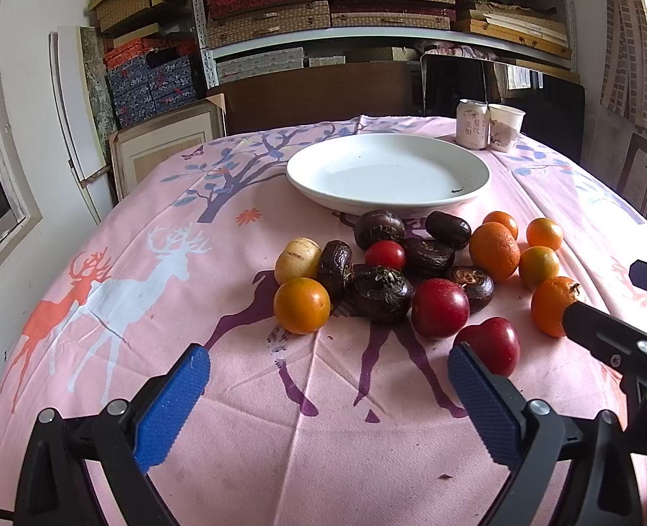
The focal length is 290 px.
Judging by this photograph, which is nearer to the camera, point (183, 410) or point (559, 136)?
point (183, 410)

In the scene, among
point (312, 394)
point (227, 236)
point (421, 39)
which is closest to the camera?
point (312, 394)

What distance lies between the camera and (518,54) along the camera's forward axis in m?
0.904

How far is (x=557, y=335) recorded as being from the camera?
0.148 meters

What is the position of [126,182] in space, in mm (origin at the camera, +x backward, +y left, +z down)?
(-1167, 980, -401)

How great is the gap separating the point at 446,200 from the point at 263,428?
0.761 feet

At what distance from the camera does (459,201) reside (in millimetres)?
246

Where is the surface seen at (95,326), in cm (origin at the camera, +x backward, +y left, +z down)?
(-20.9, 21.8, 6.0)

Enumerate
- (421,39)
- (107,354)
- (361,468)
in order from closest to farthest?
(361,468) → (107,354) → (421,39)

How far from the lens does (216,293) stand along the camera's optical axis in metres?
0.236

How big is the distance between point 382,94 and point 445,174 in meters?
0.940

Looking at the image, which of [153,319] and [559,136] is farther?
[559,136]

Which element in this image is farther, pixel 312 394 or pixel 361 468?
pixel 312 394

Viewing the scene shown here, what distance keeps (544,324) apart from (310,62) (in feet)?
4.314

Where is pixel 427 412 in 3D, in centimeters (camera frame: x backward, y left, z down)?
(-13.9, -5.8, 8.3)

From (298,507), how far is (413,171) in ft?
1.275

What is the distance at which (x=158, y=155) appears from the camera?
1137mm

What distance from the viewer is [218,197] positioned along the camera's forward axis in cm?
38.3

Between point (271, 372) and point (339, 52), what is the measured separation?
1.450m

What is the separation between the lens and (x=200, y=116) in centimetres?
107.7

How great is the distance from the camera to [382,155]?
1.400 feet

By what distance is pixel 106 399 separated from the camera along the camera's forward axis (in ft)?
0.505

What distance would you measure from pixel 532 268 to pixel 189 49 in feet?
5.191
